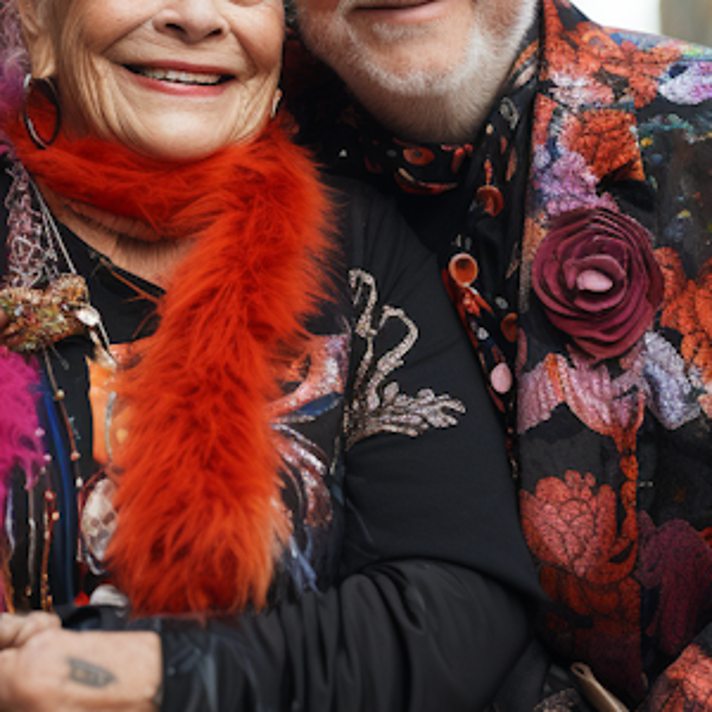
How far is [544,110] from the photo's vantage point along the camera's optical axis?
1.92 metres

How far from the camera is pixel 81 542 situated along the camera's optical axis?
154cm

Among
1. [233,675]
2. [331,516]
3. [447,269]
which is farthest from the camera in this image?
[447,269]

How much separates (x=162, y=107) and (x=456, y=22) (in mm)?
551

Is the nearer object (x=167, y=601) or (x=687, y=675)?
(x=167, y=601)

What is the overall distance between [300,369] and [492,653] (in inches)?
16.1

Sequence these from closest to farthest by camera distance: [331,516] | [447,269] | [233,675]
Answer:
[233,675] → [331,516] → [447,269]

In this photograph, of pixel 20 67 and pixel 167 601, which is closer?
pixel 167 601

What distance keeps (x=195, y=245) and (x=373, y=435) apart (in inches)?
13.4

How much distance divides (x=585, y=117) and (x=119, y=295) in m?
0.72

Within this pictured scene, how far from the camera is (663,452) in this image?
5.93 ft

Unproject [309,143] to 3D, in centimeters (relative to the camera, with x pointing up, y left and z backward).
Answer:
(35, 8, -215)

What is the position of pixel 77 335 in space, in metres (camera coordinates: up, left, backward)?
(0.03, 0.35, -1.63)

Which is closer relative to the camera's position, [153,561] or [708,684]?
[153,561]

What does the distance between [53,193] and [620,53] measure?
893 mm

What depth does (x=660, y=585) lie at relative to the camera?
1815 millimetres

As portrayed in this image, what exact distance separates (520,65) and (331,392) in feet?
2.24

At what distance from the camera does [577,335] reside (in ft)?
5.80

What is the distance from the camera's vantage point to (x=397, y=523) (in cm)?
157

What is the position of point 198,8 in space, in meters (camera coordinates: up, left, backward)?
(0.45, 0.21, -1.67)

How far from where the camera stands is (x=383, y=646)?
1468 millimetres

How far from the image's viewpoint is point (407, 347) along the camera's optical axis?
65.9 inches

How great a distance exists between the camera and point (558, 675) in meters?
1.80
